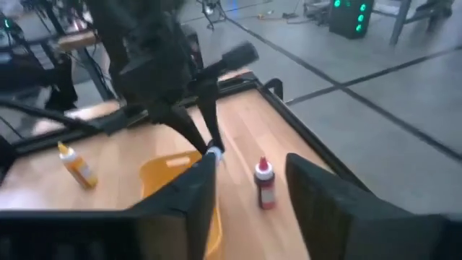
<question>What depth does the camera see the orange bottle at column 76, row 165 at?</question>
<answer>48.4 centimetres</answer>
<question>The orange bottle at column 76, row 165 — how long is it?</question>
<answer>12.0 centimetres</answer>
